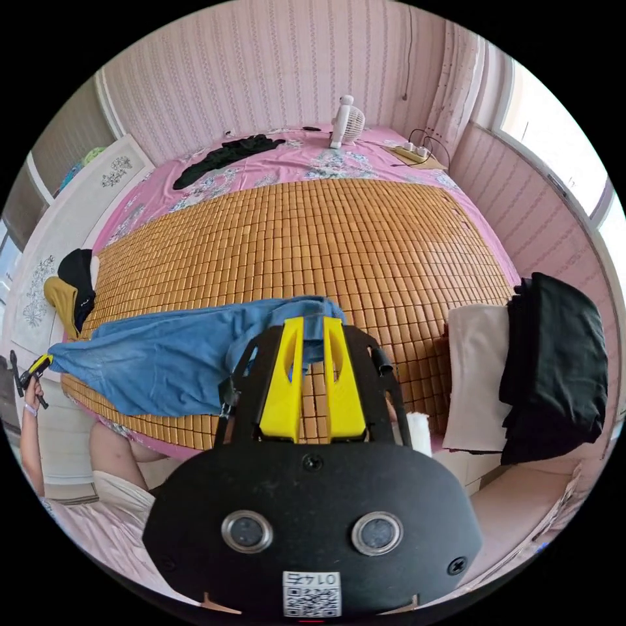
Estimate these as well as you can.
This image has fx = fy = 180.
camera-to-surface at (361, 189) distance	57.0 cm.
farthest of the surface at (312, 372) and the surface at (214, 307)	The surface at (214, 307).
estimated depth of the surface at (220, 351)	37.0 cm.
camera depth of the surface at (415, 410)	30.6 cm.
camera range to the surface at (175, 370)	35.4 cm.
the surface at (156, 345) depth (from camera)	37.8 cm.
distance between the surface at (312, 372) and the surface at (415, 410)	22.4 cm.
